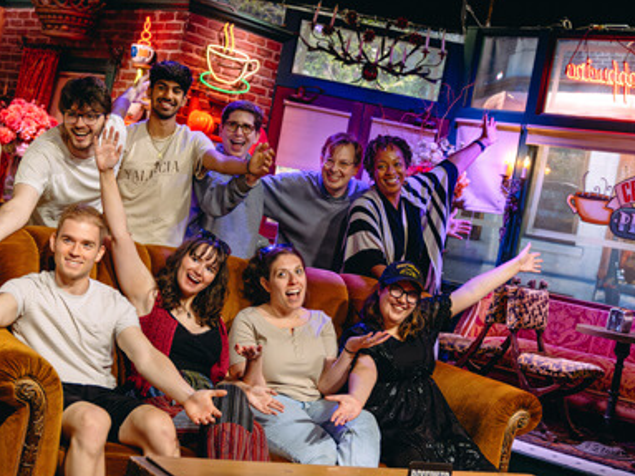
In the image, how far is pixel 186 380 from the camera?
138 inches

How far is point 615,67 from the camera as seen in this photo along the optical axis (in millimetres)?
10032

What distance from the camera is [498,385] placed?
396cm

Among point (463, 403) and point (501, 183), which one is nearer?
point (463, 403)

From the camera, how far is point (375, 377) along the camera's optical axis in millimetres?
3702

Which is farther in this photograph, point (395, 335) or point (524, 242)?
point (524, 242)

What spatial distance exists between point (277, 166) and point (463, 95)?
96.6 inches

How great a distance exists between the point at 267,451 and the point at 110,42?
22.1 ft

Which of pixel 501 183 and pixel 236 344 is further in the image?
pixel 501 183

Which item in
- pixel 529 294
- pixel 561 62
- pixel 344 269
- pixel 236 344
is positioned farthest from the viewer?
pixel 561 62

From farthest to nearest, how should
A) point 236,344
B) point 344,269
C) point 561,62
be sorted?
point 561,62 > point 344,269 > point 236,344

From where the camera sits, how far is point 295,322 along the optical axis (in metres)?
3.74

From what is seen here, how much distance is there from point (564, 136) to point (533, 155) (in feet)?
1.44

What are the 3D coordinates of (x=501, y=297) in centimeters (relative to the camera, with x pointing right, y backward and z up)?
(162, -795, -53)

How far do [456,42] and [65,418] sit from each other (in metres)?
8.81

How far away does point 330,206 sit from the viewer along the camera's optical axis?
4620mm

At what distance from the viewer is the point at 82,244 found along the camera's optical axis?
322 centimetres

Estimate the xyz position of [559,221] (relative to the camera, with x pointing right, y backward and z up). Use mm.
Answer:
(2770, -10390, 188)

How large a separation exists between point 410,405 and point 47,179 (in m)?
1.77

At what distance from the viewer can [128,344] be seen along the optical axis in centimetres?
328

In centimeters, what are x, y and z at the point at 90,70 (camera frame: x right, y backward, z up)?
(-233, -929, 172)

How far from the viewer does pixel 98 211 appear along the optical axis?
3584mm

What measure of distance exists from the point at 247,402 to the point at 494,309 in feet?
16.3
